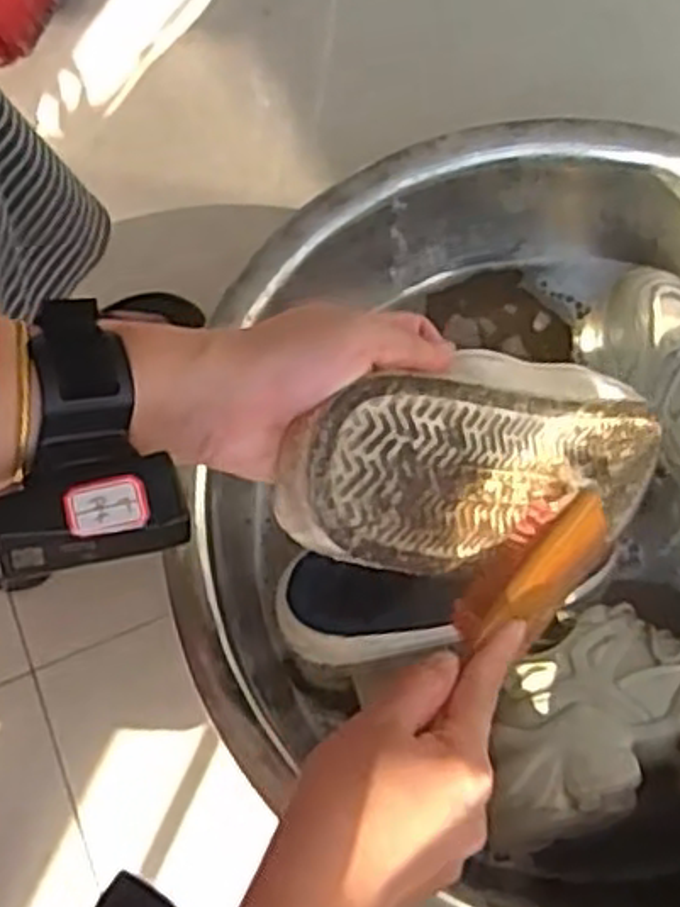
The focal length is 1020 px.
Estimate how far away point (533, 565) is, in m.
0.474
